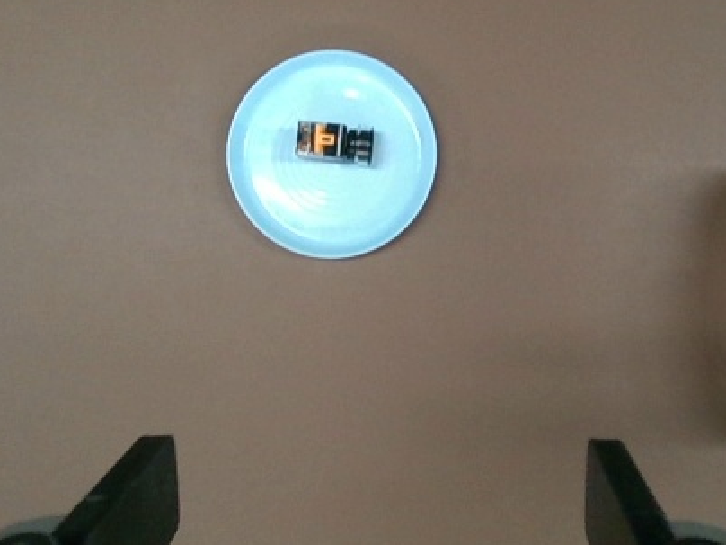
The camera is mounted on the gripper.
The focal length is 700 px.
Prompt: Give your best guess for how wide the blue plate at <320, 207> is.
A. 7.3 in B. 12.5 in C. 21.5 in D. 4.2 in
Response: A

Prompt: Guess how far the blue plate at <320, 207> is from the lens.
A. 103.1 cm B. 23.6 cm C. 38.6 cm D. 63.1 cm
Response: D

